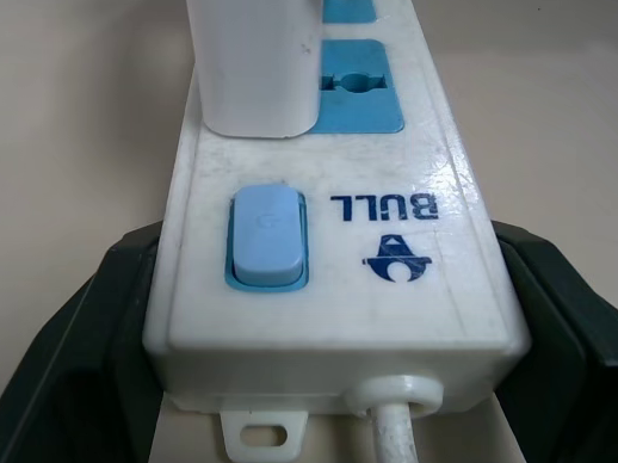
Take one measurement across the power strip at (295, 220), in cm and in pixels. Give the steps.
Physical size ≈ 6.0 cm
Edge pixels: (155, 270), (466, 160)
Size in pixels = √((466 − 155)² + (270 − 160)²) = 330 px
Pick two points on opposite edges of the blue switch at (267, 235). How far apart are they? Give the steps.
Physical size ≈ 1.1 cm
Edge pixels: (232, 235), (302, 235)
Size in pixels = 302 − 232 = 70 px
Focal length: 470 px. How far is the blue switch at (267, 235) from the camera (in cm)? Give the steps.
Depth = focal length × physical size ÷ size in pixels = 470 × 1.1 ÷ 70 = 7.4 cm
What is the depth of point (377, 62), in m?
0.107
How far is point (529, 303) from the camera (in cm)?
7.0
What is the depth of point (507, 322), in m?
0.068
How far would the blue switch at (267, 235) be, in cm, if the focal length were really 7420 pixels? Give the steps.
Depth = focal length × physical size ÷ size in pixels = 7420 × 1.1 ÷ 70 = 116.6 cm
